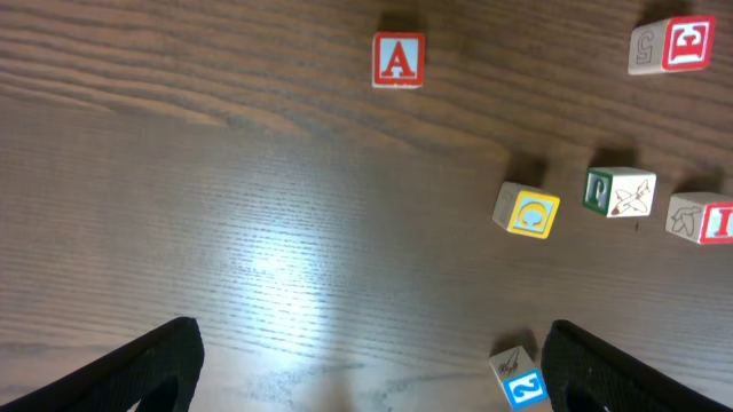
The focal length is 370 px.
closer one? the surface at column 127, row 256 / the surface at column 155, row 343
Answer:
The surface at column 155, row 343
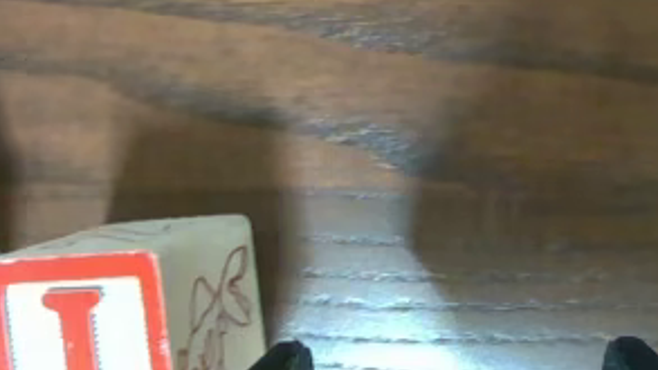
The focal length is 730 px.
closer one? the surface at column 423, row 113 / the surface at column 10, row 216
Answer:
The surface at column 423, row 113
